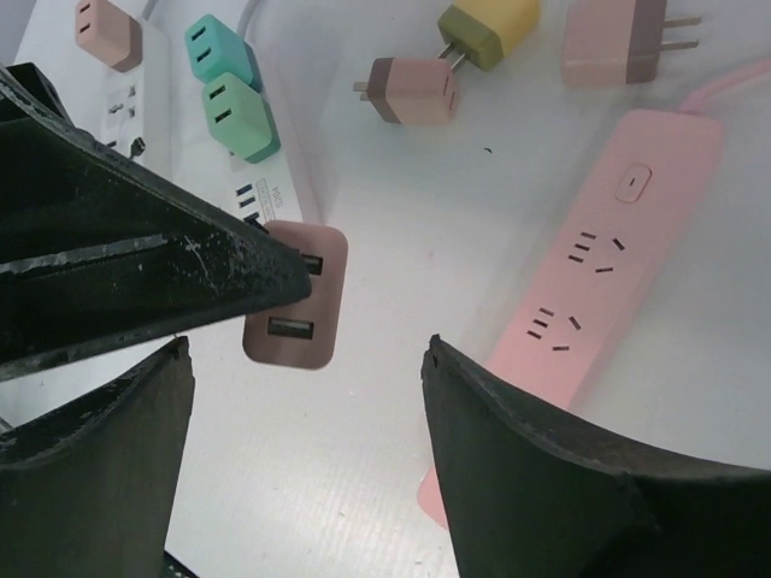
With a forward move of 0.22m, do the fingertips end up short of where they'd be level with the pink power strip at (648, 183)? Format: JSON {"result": false}
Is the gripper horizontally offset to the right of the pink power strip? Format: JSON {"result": false}
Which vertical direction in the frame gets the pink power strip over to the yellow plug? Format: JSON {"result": "up"}
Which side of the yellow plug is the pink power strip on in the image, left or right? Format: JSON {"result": "right"}
